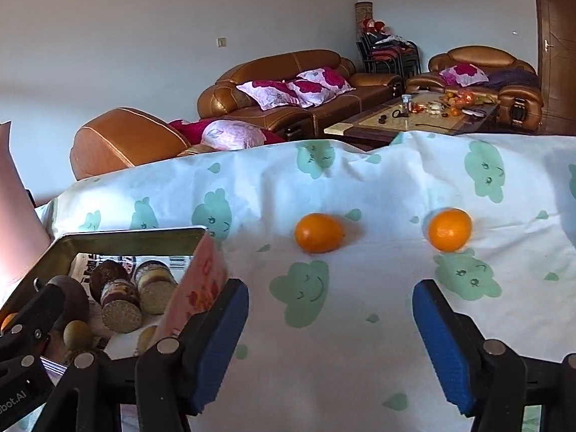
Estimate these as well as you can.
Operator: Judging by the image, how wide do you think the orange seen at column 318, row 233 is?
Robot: 4.1 cm.
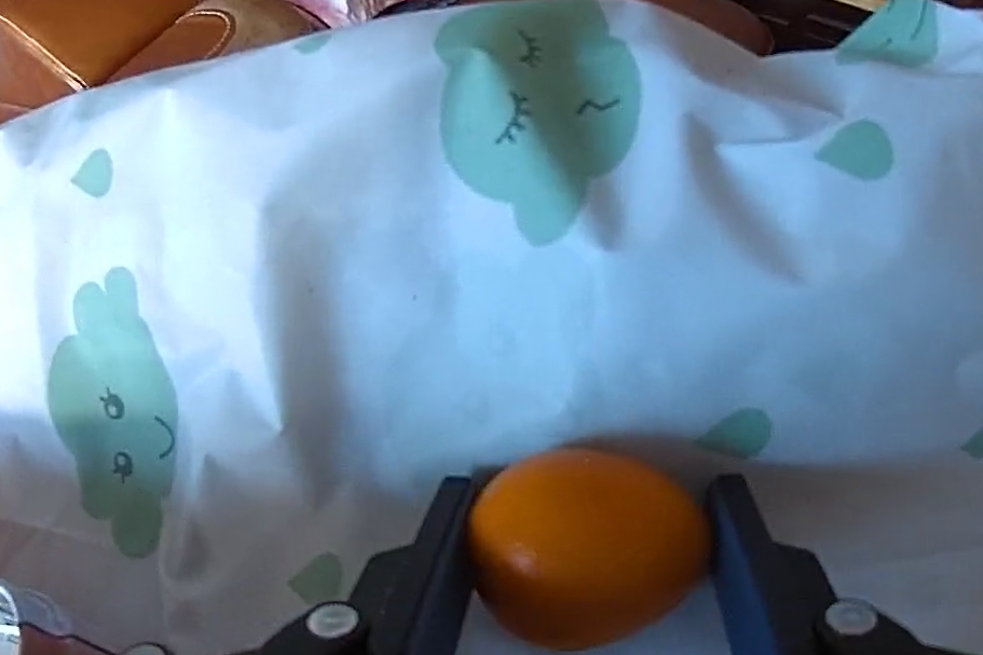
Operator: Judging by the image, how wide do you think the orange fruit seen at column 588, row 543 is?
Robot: 3.8 cm.
